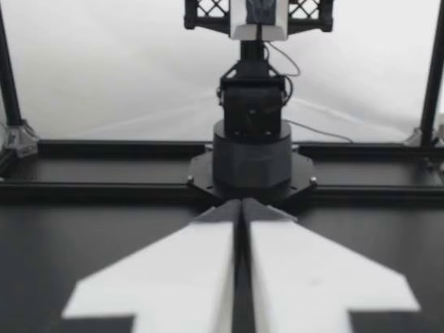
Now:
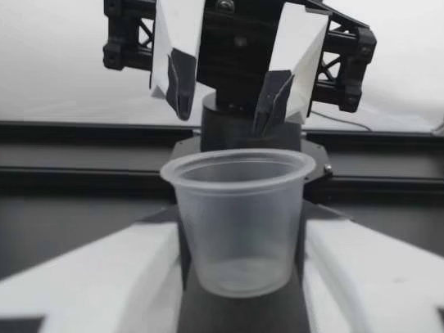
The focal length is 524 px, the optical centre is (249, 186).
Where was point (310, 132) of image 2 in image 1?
[301, 144]
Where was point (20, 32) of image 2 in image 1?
[59, 64]
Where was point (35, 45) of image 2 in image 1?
[71, 74]
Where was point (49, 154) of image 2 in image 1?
[89, 168]
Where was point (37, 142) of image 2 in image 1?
[78, 158]
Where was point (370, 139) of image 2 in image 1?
[352, 150]
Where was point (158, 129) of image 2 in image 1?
[176, 145]
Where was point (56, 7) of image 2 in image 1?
[88, 44]
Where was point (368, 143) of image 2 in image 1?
[349, 153]
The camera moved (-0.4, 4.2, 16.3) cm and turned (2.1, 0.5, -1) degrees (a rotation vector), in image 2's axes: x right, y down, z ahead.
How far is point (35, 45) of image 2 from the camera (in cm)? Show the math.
Match in image 1: (71, 74)
Lens distortion: small
With the camera's turn undone = (71, 74) rotated by (-2.1, -0.5, 1) degrees = (69, 91)
Parallax in y = 91 - 45 = 46 px
Pixels from centre = 91 - 186 = -95 px
Depth = (focal length × move down - pixels from centre × move ahead) / parallax = (524 × 4.2 - (-95) × 16.3) / 46 = (2200.8 - (-1548.5)) / 46 = 3749.3 / 46 = 81.5 cm
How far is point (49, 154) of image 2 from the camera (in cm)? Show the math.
Match in image 1: (89, 168)
Lens distortion: small
With the camera's turn undone = (89, 168) rotated by (-2.1, -0.5, 1) degrees = (84, 184)
Parallax in x = 84 - 49 = 35 px
Pixels from centre = 84 - 249 = -165 px
Depth = (focal length × move right - pixels from centre × move ahead) / parallax = (524 × (-0.4) - (-165) × 16.3) / 35 = (-209.6 - (-2689.5)) / 35 = 2479.9 / 35 = 70.9 cm
